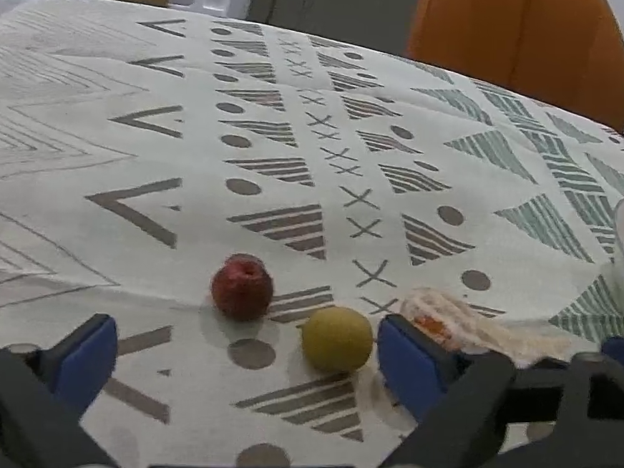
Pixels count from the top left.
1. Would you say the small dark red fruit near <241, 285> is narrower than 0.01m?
Nope
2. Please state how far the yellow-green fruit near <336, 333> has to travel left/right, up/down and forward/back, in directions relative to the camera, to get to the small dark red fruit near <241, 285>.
Left 0.036m, up 0.016m and forward 0.013m
